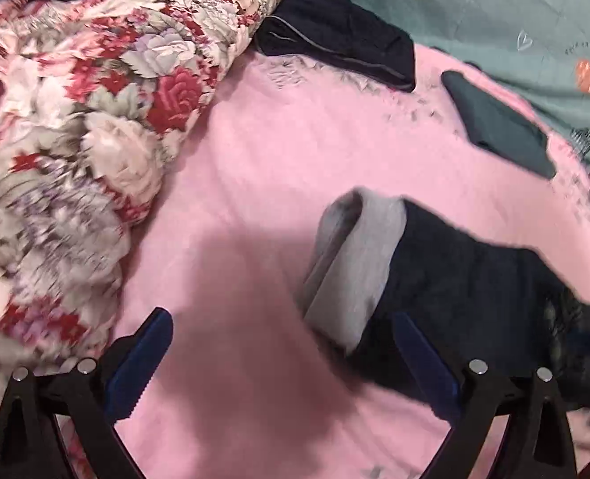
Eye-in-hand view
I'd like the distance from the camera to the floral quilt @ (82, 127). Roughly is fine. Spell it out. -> Eleven centimetres
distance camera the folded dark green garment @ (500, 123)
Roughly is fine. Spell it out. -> Thirty-five centimetres
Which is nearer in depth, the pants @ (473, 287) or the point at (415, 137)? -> The pants @ (473, 287)
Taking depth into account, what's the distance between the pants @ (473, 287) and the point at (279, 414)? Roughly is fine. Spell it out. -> Nineteen centimetres
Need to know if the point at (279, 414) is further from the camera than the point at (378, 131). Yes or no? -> No
